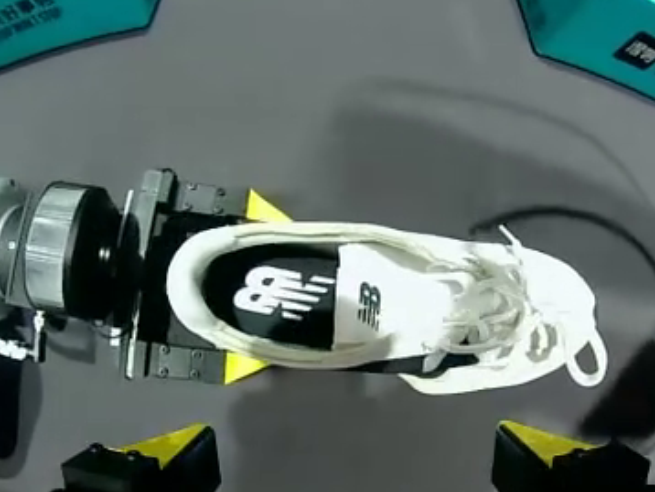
**Question:** The shoe located at 494,311 is how far from the spot at pixel 79,46?
**Answer:** Approximately 459mm

**Question:** For this photo, is the spot at pixel 310,202 or the shoe located at 494,311 closer to the camera?
**Answer:** The shoe located at 494,311

**Question:** what depth is the spot at pixel 491,17 at
**Answer:** Approximately 341mm

**Question:** Determine whether the spot at pixel 79,46 or the spot at pixel 551,359 is closer to the camera.
**Answer:** The spot at pixel 551,359

**Question:** How far is the spot at pixel 286,90 from where the picture was taken?
**Answer:** Approximately 310mm

**Question:** I'm wondering how far the spot at pixel 310,202 is from the spot at pixel 551,359.
**Answer:** Approximately 213mm

